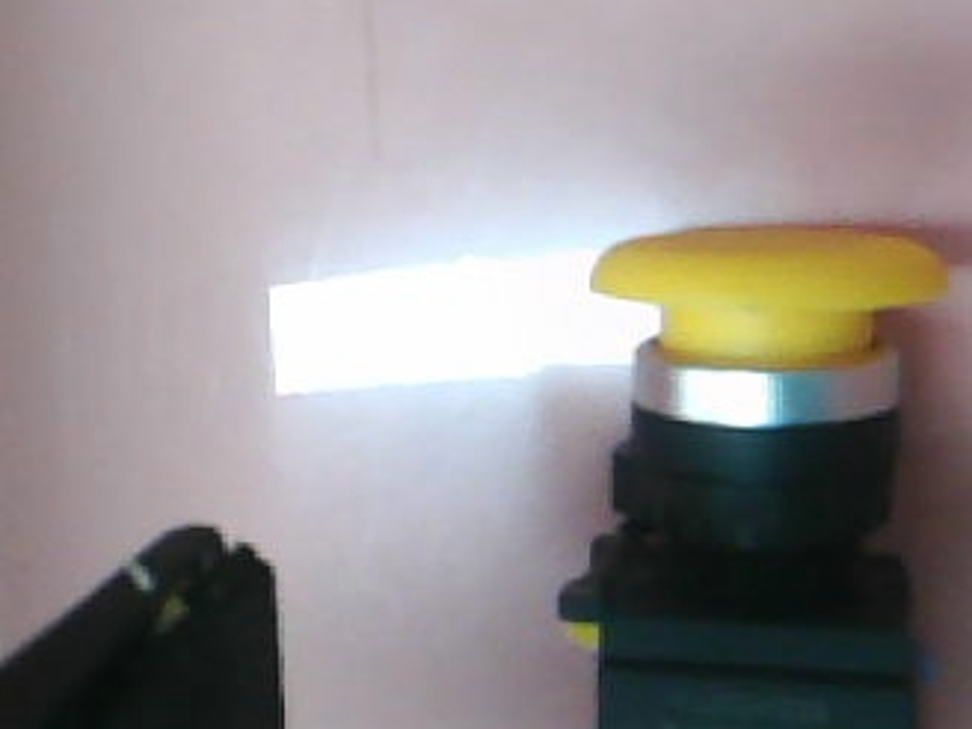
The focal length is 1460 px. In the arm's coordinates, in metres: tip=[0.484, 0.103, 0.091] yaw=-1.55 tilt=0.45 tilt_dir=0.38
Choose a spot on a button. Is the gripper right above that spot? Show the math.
Button: at (754, 585)
Going straight down, the gripper lands at: (748, 549)
Offset right in the picture ≈ 0.000 m
Offset up in the picture ≈ -0.004 m
Picture right, in the arm's axes = (cos(yaw), sin(yaw)) = (cos(-1.55), sin(-1.55)) = (0.021, -1.000)
Picture up, in the arm's axes = (-sin(yaw), cos(yaw)) = (1.000, 0.021)
Move = offset right · picture right + offset up · picture up = 0.000 · (0.021, -1.000) + (-0.004) · (1.000, 0.021) = (-0.004, 0.000) m
New position = tip + move = (0.484, 0.103) + (-0.004, 0.000) = (0.480, 0.103) m
Distance to move = √((-0.004)² + 0.000²) = 0.004 m
Lined up (within 0.02 m)? 0.004 < 0.02, so yes
